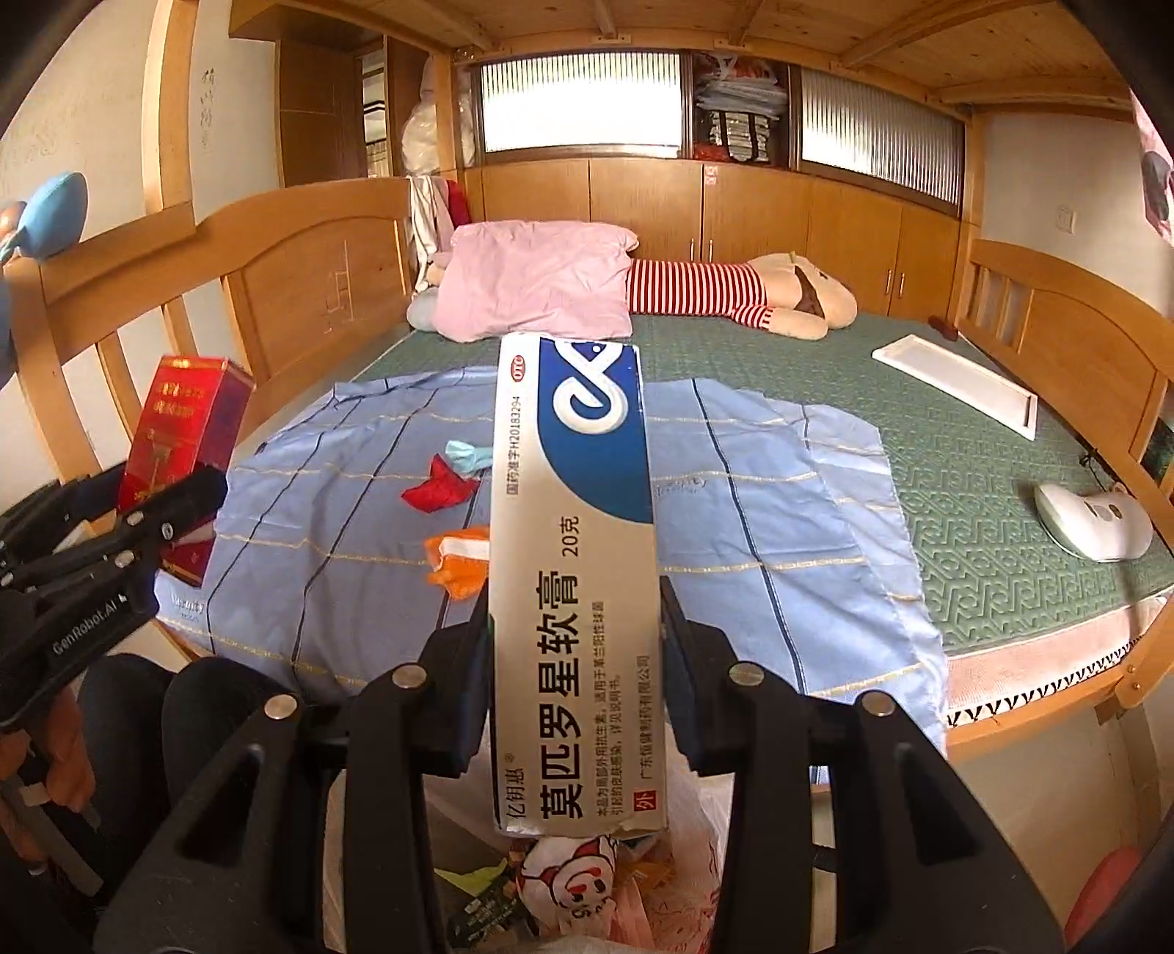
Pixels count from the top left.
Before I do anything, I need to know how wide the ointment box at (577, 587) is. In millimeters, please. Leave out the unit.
43
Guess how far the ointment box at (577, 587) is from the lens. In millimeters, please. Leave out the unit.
109
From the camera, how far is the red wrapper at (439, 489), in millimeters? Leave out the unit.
541
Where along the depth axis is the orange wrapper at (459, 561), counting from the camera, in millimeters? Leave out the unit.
413
